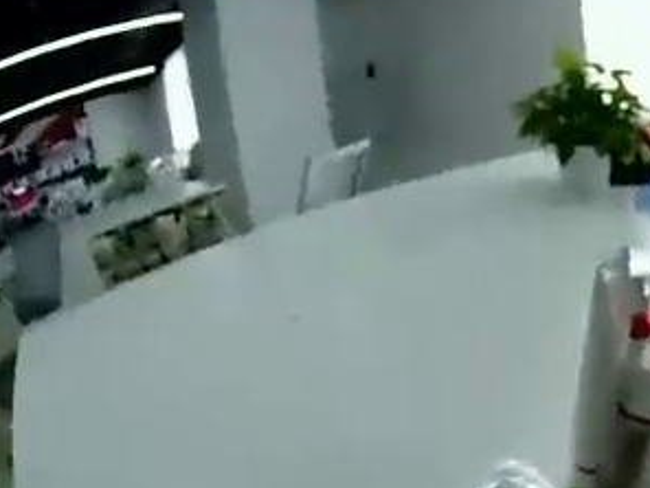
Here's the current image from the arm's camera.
Question: Could you estimate how far the spot at pixel (585,67) is from the camera, in feet?
Answer: 3.4 feet

Question: Measure the spot at pixel (585,67) to the spot at pixel (405,467), straight line. Report lengths in feet.
Answer: 3.7 feet

Question: Measured from the camera, is the spot at pixel (139,126) farther than the spot at pixel (552,111)? (yes/no)
Answer: yes

Question: camera to the spot at pixel (128,249) distance pls
Report lengths in feet.
Answer: 13.3 feet

Question: I'm wondering how far the spot at pixel (271,67) is from the spot at pixel (552,111). Report lengths in feet.
Answer: 6.7 feet

Question: How far do you reckon the spot at pixel (139,126) is from the spot at pixel (306,203), in feet?
Answer: 15.7 feet

Question: Estimate how far from the lens the spot at pixel (405,467) is. Report lengths in feet.
Answer: 1.1 feet

